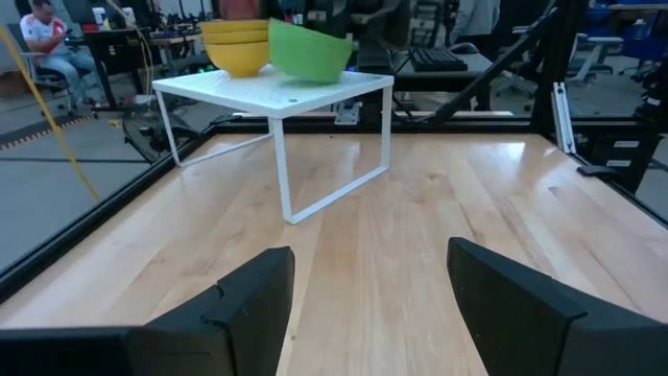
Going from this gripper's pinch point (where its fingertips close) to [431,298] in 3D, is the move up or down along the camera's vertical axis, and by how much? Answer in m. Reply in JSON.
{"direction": "down", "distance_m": 0.084}

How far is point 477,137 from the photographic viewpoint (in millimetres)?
710

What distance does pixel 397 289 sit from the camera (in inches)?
13.31

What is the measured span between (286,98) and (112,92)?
4.248 meters

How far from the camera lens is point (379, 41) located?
1.435 feet

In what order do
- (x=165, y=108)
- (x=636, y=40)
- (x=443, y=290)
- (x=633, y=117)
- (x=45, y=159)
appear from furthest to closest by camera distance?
(x=636, y=40) > (x=45, y=159) > (x=633, y=117) > (x=165, y=108) > (x=443, y=290)

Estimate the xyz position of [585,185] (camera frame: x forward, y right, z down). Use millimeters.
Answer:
(511, 379, -9)

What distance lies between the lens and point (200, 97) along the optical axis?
1.538 feet

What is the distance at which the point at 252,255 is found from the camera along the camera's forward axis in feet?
1.297

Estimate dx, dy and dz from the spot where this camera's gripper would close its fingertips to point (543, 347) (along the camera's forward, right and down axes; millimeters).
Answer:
(-46, 29, 11)

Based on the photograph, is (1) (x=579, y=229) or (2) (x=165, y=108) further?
(2) (x=165, y=108)

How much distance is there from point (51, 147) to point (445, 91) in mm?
3705

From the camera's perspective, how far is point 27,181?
2.538 meters

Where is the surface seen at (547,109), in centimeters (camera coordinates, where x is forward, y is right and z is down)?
(68.4, 43.0, -16.8)

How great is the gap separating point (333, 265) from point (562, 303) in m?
0.320

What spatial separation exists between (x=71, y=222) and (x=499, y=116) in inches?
32.42

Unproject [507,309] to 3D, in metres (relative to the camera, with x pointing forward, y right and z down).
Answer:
(0.074, 0.038, 0.026)

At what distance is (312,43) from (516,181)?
37.3 centimetres

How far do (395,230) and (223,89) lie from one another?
1.006 feet

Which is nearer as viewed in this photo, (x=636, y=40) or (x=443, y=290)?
(x=443, y=290)

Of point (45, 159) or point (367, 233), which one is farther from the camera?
point (45, 159)

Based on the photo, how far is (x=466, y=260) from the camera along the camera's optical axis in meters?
0.093

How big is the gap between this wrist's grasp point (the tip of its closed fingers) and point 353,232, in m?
0.321

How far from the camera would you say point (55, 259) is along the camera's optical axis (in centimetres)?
39.7

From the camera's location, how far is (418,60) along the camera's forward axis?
105.5 cm

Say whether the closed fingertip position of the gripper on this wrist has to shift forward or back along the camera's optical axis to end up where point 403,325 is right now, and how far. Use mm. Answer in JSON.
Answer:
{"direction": "forward", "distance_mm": 191}

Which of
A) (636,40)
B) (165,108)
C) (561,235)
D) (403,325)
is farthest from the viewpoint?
(636,40)
